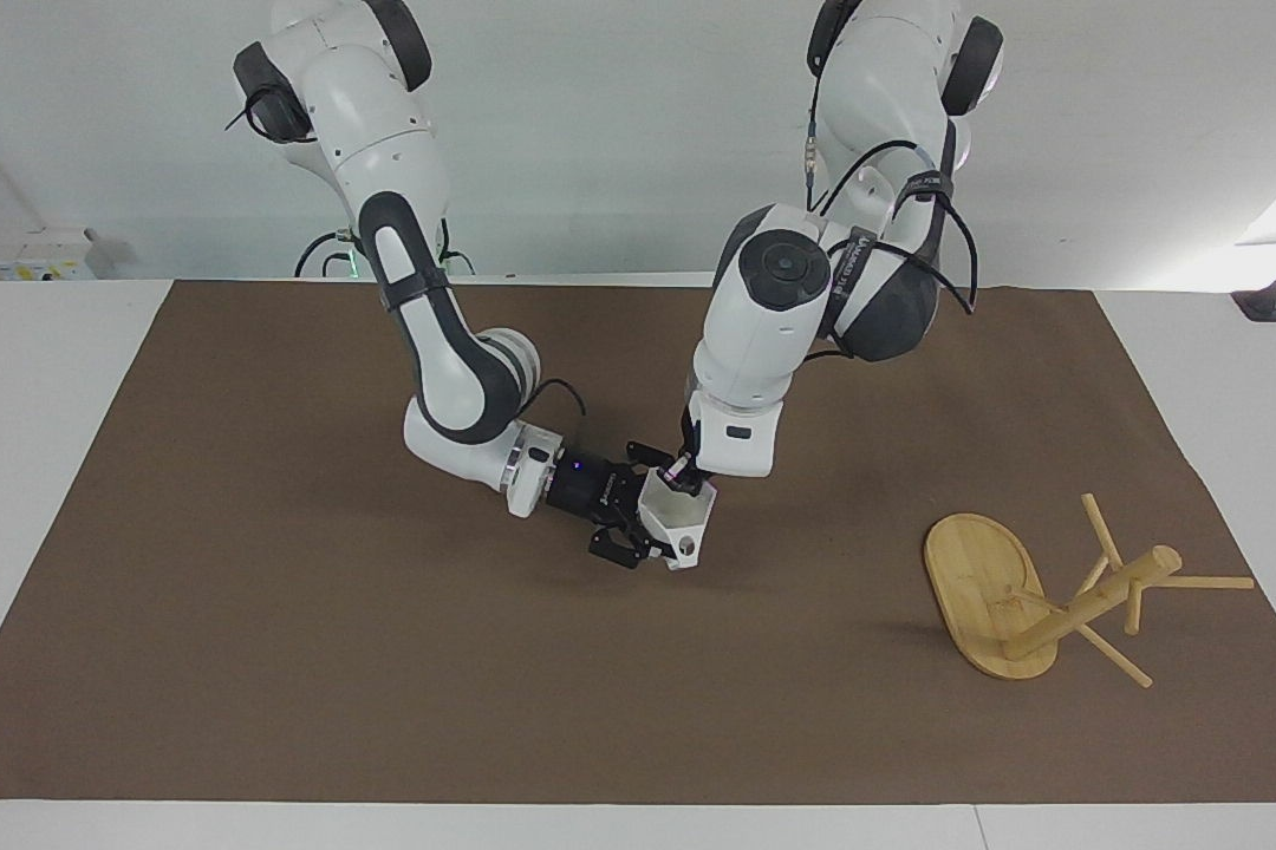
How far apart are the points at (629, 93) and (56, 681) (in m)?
1.465
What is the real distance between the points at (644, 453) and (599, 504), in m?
0.088
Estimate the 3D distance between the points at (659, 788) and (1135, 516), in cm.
75.5
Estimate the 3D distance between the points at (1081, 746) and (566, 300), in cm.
92.7
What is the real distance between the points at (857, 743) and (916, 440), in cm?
44.9
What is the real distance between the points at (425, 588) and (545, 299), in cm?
53.3
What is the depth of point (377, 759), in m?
0.804
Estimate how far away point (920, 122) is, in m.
0.656
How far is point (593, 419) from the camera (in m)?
1.081
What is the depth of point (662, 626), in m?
0.898
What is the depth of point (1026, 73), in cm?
161.7
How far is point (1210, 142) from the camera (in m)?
1.769
